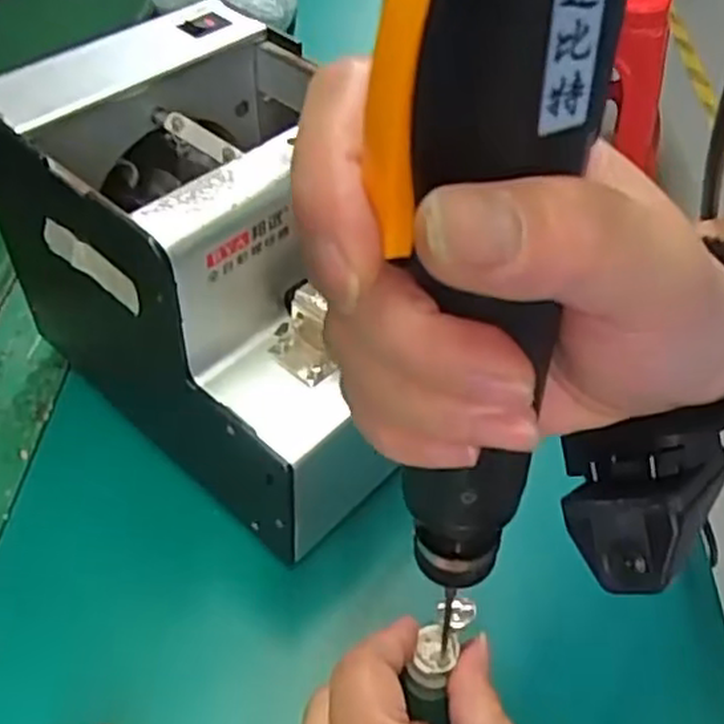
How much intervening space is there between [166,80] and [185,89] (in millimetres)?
13

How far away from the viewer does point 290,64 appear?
0.34 metres

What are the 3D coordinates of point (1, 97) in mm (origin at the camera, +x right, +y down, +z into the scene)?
(-132, -98, 290)

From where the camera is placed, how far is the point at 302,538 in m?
0.33

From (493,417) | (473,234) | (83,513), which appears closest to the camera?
(473,234)

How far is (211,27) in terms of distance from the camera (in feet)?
1.11

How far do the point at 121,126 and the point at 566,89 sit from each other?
0.24 m

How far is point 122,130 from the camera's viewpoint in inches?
12.54

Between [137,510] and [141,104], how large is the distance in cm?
18.1

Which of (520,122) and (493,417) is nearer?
(520,122)

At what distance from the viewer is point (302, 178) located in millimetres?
139

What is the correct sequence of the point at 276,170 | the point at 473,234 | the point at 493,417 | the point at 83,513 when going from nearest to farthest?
the point at 473,234, the point at 493,417, the point at 276,170, the point at 83,513

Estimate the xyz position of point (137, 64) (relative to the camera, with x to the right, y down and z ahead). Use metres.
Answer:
(-0.089, -0.119, 0.312)

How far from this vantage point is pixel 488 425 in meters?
0.16

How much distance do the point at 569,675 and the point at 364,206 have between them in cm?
24.1

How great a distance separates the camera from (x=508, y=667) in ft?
1.02

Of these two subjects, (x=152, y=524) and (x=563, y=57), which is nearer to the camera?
(x=563, y=57)

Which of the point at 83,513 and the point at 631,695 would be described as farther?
the point at 83,513

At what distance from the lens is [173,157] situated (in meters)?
0.36

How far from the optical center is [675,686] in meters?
0.30

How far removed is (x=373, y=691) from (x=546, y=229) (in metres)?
0.17

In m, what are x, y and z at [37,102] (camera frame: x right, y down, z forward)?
(-0.119, -0.096, 0.290)
